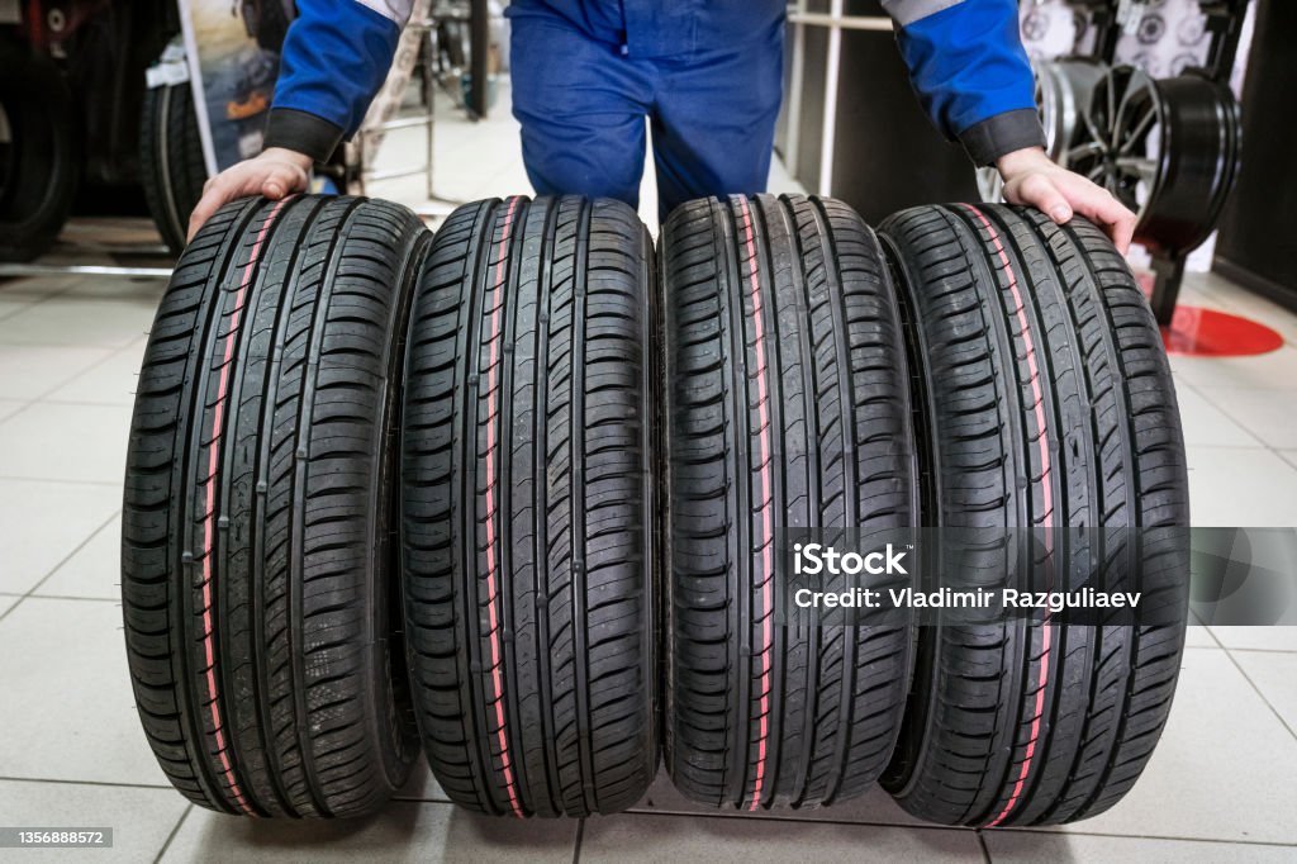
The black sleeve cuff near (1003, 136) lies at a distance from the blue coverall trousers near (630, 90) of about 0.5 m.
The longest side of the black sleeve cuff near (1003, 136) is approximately 0.1 m.
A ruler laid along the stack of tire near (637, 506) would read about 1.0 m.
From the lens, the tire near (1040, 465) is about 1.4 m away.
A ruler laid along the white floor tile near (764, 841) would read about 0.4 m.
